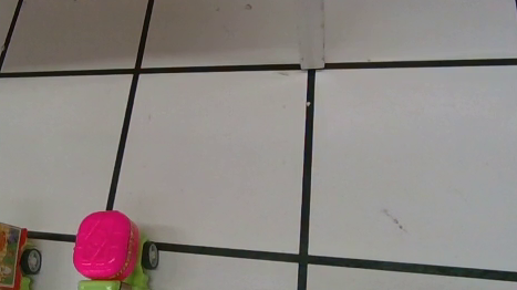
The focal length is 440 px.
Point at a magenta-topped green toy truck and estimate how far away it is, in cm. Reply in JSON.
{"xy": [114, 257], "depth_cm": 18.3}
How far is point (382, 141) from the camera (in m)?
0.207
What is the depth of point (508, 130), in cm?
19.5
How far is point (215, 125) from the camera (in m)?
0.231
